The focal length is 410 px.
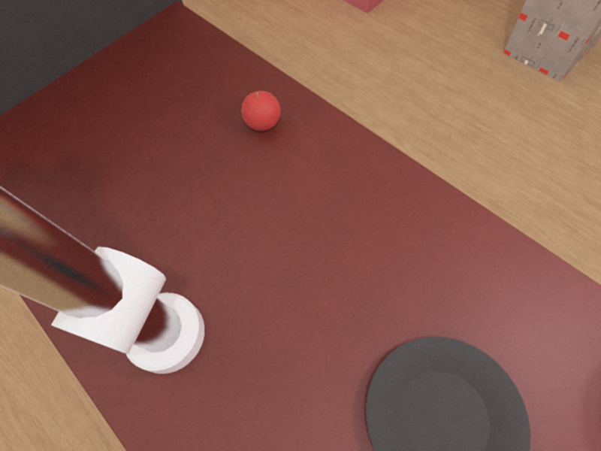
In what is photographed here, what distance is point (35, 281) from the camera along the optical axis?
12.34 inches

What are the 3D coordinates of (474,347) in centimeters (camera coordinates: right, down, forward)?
(21.6, 15.2, 51.5)

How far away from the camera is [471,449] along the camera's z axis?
1.567ft

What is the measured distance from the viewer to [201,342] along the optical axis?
21.87 inches

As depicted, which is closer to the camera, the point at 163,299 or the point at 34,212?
the point at 34,212

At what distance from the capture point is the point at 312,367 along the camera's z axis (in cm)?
53.6

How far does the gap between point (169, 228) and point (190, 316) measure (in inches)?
6.53

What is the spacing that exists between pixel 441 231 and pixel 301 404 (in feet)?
1.02

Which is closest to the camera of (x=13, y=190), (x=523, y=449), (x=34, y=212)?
(x=34, y=212)

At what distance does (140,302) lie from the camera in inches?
16.14

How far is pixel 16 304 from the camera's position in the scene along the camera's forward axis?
1501mm

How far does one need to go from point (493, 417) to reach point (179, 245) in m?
0.48

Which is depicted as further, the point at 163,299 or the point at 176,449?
the point at 163,299

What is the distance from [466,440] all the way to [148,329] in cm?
38.7

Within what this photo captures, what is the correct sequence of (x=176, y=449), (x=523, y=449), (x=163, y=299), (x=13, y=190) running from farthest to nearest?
(x=13, y=190) → (x=163, y=299) → (x=176, y=449) → (x=523, y=449)

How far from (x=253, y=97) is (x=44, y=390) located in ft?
4.15

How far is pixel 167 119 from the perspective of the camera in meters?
0.75

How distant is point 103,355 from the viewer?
0.56m

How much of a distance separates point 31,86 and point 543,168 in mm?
1649

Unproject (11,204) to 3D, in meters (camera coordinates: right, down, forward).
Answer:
(-0.199, -0.014, 0.285)

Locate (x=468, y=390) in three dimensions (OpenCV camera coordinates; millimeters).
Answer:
(205, 201, 506)

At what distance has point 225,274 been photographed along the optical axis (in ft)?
1.98

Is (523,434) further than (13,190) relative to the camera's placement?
No
